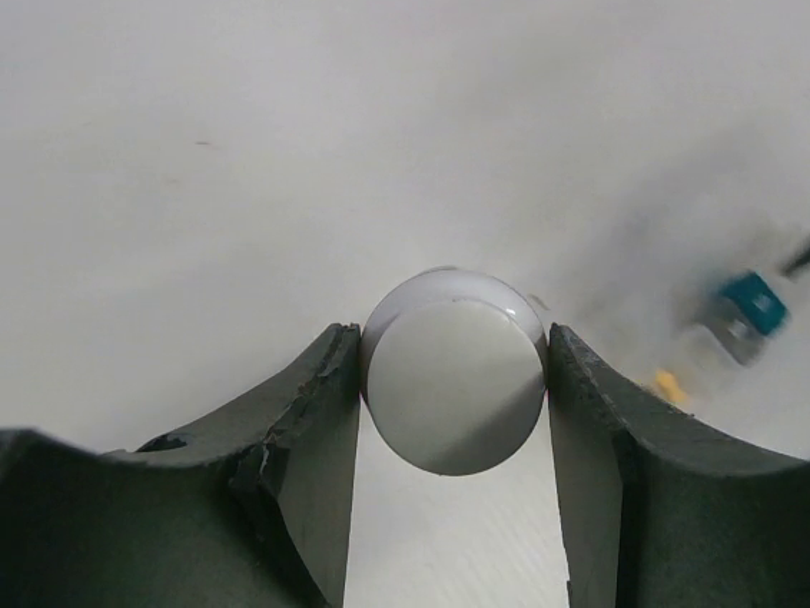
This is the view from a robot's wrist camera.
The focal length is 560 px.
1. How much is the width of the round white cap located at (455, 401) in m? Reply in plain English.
It measures about 0.041 m.
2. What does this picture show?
A gripper with two dark fingers is holding a round, whitish object above a pale surface, with a blurry teal and yellow-orange item off to the right.
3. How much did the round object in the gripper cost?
Can't tell from the photo.
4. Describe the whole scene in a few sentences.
Two dark gripper fingers reach in from the bottom of the view and hold a round, whitish object between their tips. Behind it is a plain, pale surface with a soft shadow on it. Off to the right there is a blurry item with a teal part, a clear-looking section and a small yellow-orange piece.
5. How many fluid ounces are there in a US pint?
There are 16 US fluid ounces in a US pint.
